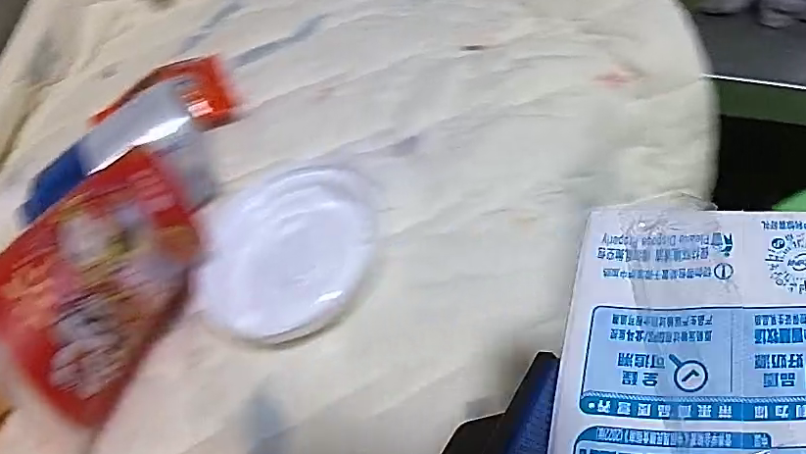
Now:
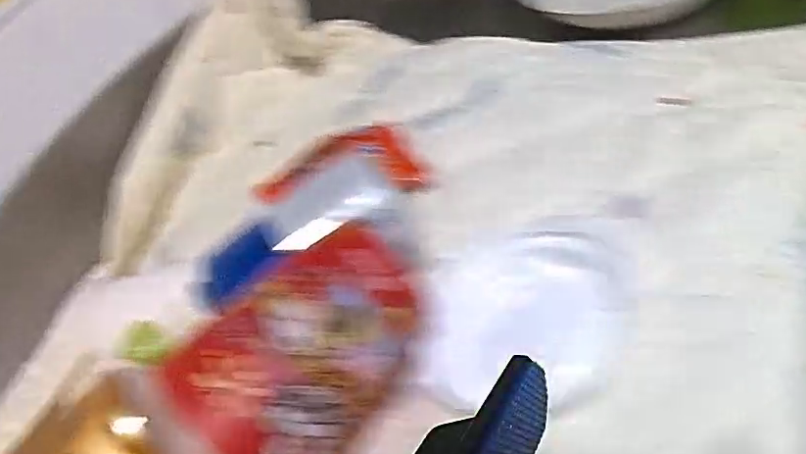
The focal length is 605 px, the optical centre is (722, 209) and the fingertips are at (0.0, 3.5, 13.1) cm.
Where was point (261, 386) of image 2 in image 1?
[54, 298]
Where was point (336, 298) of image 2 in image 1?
[119, 217]
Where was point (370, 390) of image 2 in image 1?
[150, 310]
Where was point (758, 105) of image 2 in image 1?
[555, 55]
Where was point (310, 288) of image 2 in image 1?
[100, 207]
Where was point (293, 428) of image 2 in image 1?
[79, 341]
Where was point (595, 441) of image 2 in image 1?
[331, 367]
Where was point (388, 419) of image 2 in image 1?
[168, 339]
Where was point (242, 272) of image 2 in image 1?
[58, 193]
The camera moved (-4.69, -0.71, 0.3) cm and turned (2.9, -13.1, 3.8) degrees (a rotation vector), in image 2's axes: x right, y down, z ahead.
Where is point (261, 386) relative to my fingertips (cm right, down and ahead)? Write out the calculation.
In image 1: (54, 298)
Lens distortion: too large to triangulate
Estimated depth ≈ 14.6 cm
Right of the camera ≈ -14.8 cm
Down from the camera ≈ 5.7 cm
Offset = (right, down, depth) - fingertips = (-14.8, 5.7, 14.6) - (0.0, 3.5, 13.1) = (-14.8, 2.2, 1.5) cm
Between the fingers? no
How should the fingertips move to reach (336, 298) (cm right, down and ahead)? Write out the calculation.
In image 1: (119, 217)
Lens distortion: large, but it has little effect on this depth
Corrected for the turn = (119, 217) rotated by (-2.9, 13.1, -3.8) degrees = (348, 273)
Shift in y = 273 - 298 = -25 px
Pixels from centre = 273 - 209 = 64 px
Depth = (focal length · move down - pixels from centre · move ahead) / shift = (605 · (-0.71) - 64 · 0.3) / (-25) = (-429.55 - 19.2) / (-25) = -448.75 / (-25) = 17.9 cm
Right of the camera ≈ -13.5 cm
Down from the camera ≈ 3.1 cm
Offset = (right, down, depth) - fingertips = (-13.5, 3.1, 17.9) - (0.0, 3.5, 13.1) = (-13.5, -0.4, 4.8) cm
Between the fingers? no
